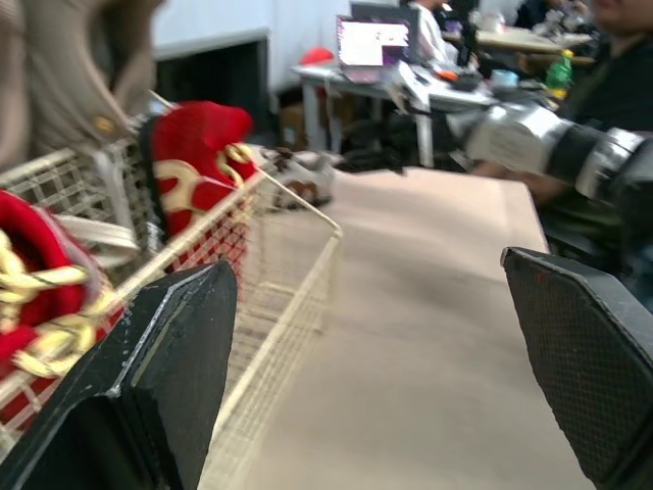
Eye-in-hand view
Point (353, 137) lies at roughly 47.9 centimeters from the camera.
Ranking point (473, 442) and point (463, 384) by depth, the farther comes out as point (463, 384).
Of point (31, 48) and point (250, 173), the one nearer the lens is point (31, 48).
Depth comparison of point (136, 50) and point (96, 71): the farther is point (136, 50).
